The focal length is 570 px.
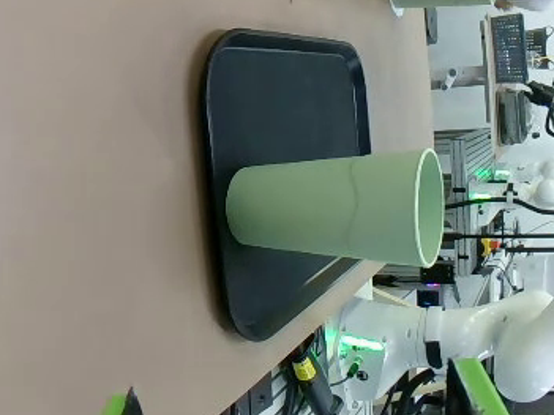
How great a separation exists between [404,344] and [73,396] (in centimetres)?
70.5

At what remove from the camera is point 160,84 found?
0.383m

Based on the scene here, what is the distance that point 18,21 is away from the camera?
27.3cm

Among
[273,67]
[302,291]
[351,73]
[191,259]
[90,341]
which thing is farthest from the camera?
[351,73]

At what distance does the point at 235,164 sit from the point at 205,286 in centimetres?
10.2

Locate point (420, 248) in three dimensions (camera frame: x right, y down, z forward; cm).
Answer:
(10.0, 2.9, 39.3)

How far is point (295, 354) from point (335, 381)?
0.140 metres

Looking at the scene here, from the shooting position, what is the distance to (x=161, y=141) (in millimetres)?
388

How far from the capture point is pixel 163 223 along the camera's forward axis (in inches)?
15.50

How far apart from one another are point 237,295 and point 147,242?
121mm

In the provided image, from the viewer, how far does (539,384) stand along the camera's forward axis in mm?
796

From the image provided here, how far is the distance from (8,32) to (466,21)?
254.8 cm

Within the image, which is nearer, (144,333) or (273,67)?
(144,333)

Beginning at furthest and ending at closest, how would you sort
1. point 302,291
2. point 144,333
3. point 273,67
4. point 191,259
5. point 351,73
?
1. point 351,73
2. point 302,291
3. point 273,67
4. point 191,259
5. point 144,333

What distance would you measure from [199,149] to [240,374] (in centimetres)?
20.2

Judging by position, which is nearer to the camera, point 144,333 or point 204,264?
point 144,333

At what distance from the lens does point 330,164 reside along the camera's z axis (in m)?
0.421

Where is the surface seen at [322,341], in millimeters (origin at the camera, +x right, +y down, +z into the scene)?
(69, 208, 868)

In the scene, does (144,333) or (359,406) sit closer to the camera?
(144,333)

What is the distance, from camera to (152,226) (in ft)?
1.256

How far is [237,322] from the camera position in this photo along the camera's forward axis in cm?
45.6

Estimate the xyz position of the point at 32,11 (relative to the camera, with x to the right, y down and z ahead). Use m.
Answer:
(-0.135, -0.105, 0.281)

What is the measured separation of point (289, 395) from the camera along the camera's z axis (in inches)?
33.36
